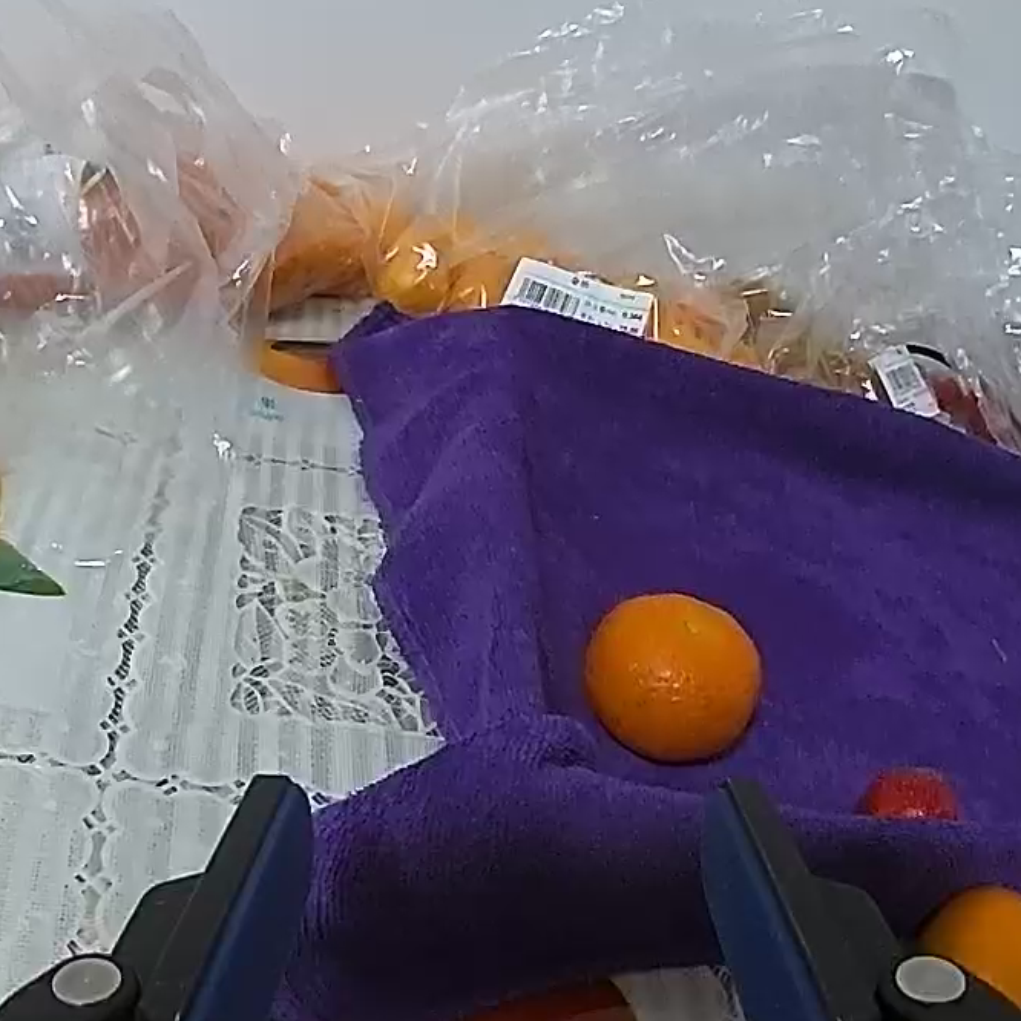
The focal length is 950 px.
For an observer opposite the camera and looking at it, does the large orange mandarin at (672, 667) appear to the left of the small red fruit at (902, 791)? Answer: No
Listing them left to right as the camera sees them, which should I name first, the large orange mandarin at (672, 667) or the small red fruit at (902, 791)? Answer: The large orange mandarin
